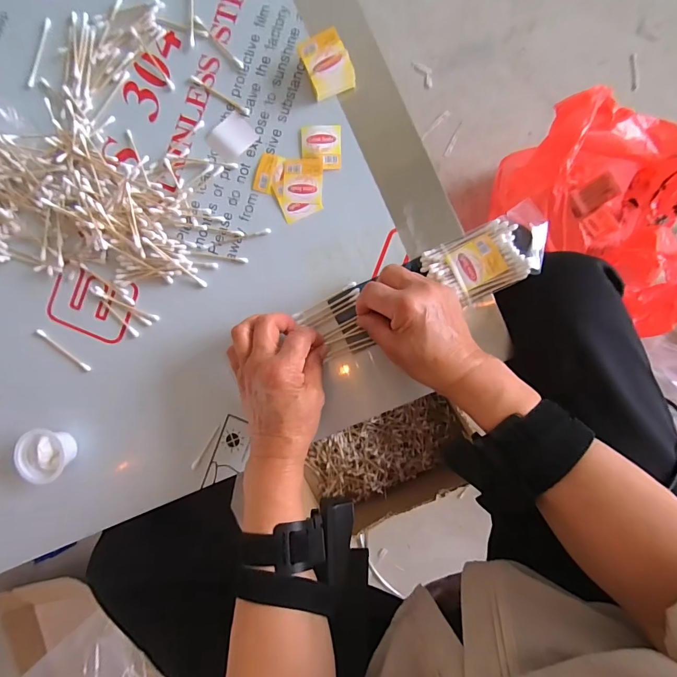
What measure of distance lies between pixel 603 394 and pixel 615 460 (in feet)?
0.21

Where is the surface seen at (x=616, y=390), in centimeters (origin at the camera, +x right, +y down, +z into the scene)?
(21.8, 4.1, 30.6)

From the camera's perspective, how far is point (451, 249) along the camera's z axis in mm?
363

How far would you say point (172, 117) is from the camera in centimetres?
40.2

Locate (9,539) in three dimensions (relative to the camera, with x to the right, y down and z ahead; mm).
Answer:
(-357, 219, 422)

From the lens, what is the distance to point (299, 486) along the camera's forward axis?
1.067ft

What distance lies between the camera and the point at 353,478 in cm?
78.9

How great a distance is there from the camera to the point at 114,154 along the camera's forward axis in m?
0.41

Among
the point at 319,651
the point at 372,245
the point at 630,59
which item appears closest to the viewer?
the point at 319,651

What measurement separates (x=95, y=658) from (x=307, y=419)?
846 mm

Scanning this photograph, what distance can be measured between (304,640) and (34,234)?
46.1cm

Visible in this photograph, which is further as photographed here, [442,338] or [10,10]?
[10,10]

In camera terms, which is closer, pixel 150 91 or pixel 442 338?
pixel 442 338

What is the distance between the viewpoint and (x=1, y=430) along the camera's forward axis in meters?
0.42

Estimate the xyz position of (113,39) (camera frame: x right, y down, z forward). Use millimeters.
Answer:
(-232, -309, 402)

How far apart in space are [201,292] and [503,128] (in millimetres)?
744

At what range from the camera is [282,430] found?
0.32m

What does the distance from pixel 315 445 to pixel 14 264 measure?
583mm

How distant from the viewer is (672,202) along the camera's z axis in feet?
2.05

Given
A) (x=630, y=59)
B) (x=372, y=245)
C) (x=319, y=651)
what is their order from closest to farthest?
(x=319, y=651), (x=372, y=245), (x=630, y=59)

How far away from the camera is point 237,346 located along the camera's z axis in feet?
1.13

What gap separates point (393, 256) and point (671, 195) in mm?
564

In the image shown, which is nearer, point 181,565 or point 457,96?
point 181,565
